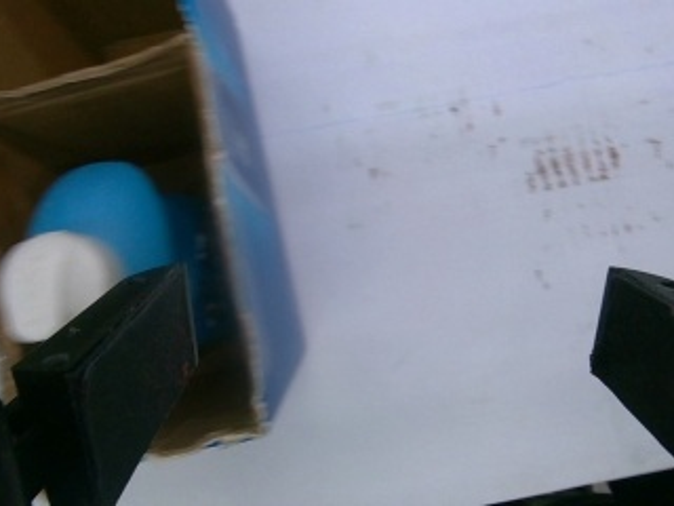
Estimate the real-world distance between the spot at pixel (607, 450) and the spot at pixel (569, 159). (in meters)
0.220 m
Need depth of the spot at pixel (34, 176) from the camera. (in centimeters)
21.4 cm
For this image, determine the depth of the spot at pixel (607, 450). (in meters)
0.336 m
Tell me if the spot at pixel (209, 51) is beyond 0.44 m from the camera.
Nope
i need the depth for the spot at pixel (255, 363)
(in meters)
0.173 m
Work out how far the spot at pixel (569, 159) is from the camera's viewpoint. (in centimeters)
33.7 cm
